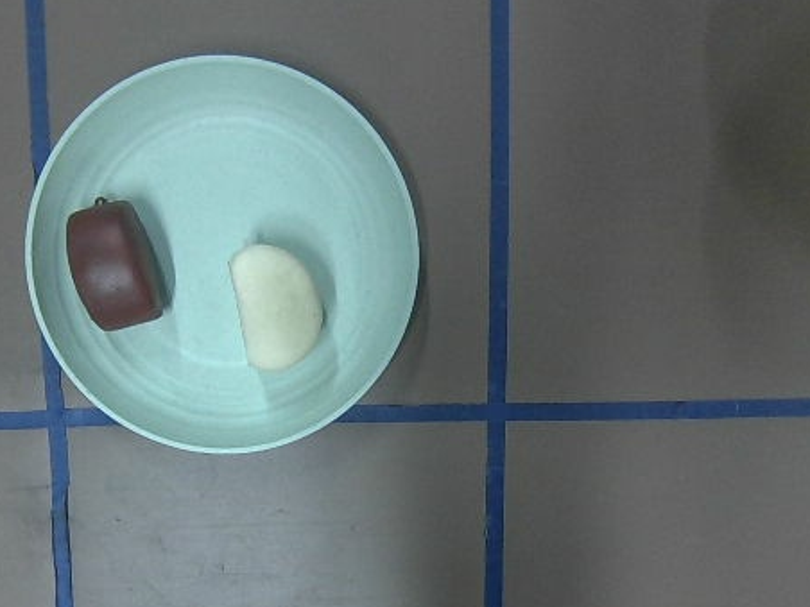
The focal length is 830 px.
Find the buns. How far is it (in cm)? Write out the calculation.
Position in the image: (276, 307)
Edges: (268, 246), (291, 366)
Size in pixels = √((291 - 268)² + (366 - 246)²) = 122 px
Actual size ≈ 6.1 cm
Depth = focal length × actual size / size in pixels = 830 × 6.1 / 122 = 41.5 cm
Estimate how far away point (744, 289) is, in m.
0.44
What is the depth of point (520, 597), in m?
0.47
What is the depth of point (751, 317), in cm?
44.5
